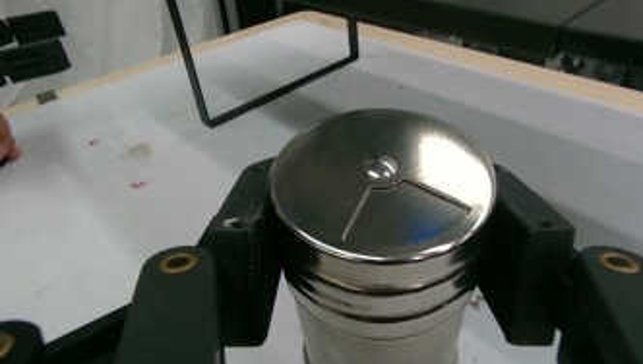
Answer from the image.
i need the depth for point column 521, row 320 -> Roughly 7.4 centimeters
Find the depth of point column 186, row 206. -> Roughly 31.2 centimeters
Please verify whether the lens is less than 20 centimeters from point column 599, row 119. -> No
